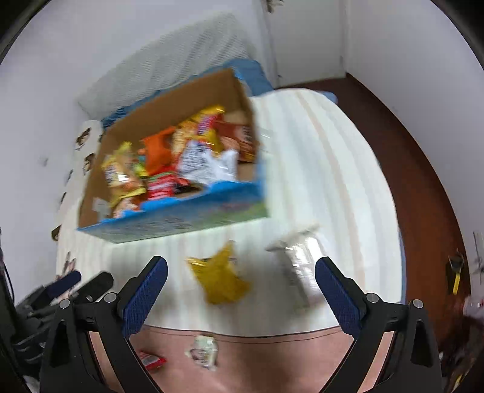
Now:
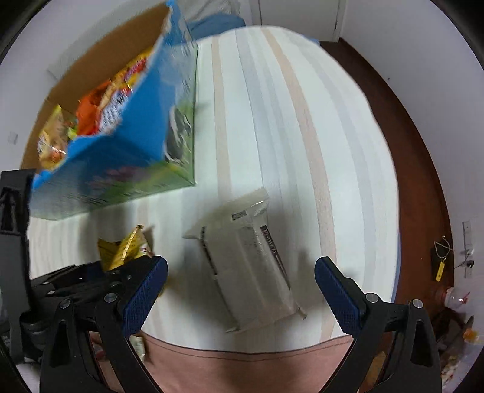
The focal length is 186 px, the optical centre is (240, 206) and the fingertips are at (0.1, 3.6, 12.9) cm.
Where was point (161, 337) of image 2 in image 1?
[237, 333]
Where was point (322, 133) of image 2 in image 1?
[347, 181]
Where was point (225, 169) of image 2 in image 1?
[289, 206]
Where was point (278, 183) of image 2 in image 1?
[323, 215]
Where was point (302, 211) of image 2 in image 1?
[339, 233]
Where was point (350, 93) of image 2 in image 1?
[362, 149]
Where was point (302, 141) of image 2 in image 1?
[335, 187]
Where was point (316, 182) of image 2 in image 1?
[346, 212]
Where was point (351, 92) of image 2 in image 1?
[363, 148]
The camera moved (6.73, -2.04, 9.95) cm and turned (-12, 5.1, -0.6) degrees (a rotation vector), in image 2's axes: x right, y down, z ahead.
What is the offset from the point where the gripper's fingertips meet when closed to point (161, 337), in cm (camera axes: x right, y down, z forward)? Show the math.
Same point in image 1: (237, 333)
Lens distortion: too large to triangulate
Depth by eye: about 17.3 cm
Right of the camera: about -9.8 cm
Down from the camera: about 16.4 cm
Offset = (right, down, depth) - fingertips = (-9.8, 16.4, 17.3) - (0.1, 3.6, 12.9) = (-9.9, 12.8, 4.4) cm
Between the fingers? no
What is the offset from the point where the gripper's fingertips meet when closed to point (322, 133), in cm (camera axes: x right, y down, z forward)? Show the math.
Same point in image 1: (347, 181)
Lens distortion: too large to triangulate
Depth by eye: about 16.5 cm
Right of the camera: about 8.4 cm
Down from the camera: about -7.4 cm
Offset = (right, down, depth) - fingertips = (8.4, -7.4, 16.5) - (0.1, 3.6, 12.9) = (8.3, -11.0, 3.6) cm
Between the fingers? no
